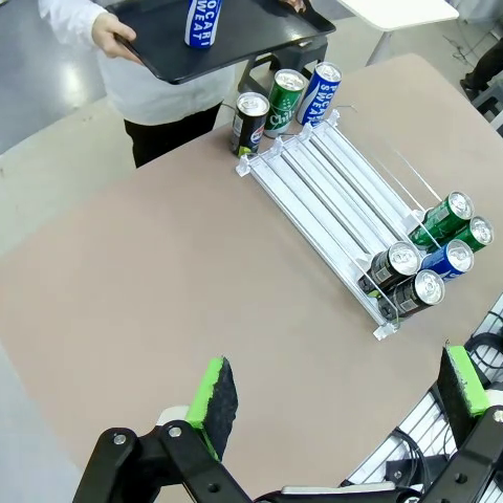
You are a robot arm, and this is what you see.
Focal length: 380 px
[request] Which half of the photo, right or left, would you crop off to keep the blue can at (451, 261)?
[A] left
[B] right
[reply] [A] left
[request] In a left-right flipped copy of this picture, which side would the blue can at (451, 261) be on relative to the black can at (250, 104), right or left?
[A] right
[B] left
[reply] [B] left
